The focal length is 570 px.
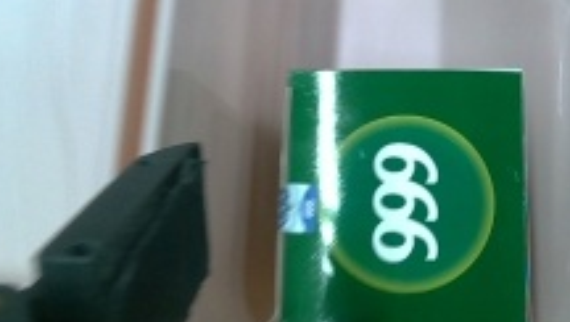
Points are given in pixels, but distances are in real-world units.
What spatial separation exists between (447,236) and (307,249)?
4.3cm

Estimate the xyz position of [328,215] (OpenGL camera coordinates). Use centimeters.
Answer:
(1.4, -1.7, -17.9)

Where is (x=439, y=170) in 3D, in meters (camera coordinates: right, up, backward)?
(0.048, -0.003, -0.174)

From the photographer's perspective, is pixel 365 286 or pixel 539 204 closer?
pixel 365 286

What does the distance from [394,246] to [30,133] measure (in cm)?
12.1

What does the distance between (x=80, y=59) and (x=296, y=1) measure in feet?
0.385

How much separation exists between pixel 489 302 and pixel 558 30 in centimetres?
15.7

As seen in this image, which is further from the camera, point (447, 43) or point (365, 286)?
point (447, 43)

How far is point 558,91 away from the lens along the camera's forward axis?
0.255 metres

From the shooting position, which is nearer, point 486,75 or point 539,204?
point 486,75

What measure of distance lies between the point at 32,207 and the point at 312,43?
5.76 inches

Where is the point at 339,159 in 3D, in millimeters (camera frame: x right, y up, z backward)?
(18, 0, -181)

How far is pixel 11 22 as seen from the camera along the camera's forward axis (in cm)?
20.1

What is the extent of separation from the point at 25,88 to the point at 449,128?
0.138 m

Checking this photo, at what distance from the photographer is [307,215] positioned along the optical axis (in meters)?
0.181

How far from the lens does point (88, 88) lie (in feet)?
0.623

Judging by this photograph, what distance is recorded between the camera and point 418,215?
17.3 cm

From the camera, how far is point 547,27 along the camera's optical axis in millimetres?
260

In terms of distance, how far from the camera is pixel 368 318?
0.172 m

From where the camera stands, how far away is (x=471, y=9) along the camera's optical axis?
0.882 ft

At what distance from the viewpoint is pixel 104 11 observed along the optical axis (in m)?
0.194
